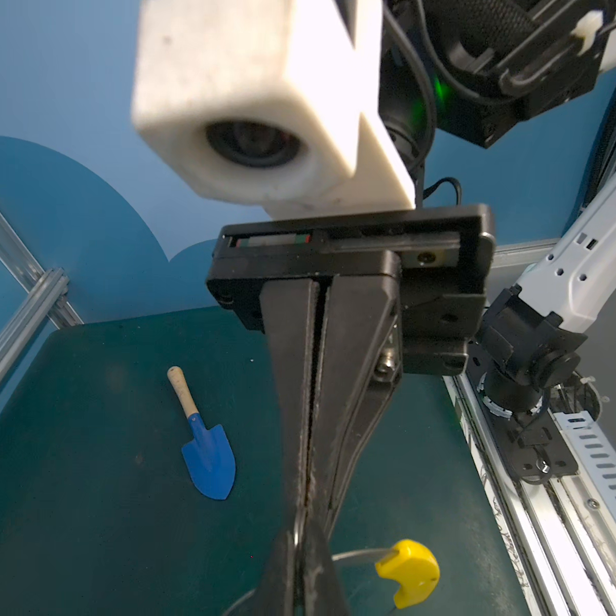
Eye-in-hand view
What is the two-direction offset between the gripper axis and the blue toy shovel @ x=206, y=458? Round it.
11 cm left, 24 cm down
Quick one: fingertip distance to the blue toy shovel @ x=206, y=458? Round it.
38 cm
